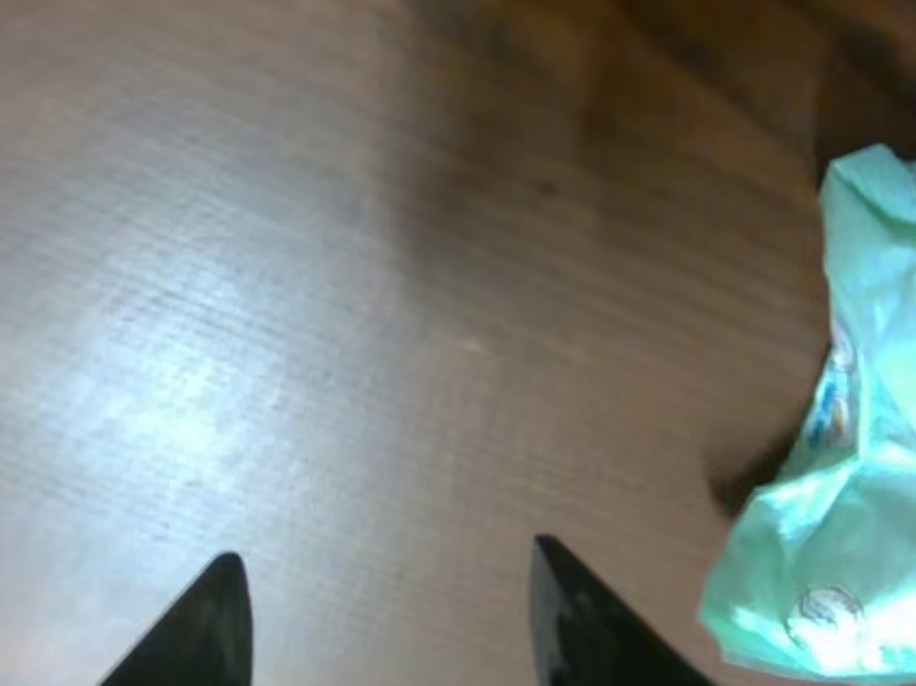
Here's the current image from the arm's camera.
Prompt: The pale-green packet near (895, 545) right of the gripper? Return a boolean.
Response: True

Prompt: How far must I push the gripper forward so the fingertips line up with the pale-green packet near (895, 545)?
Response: 3.4 cm

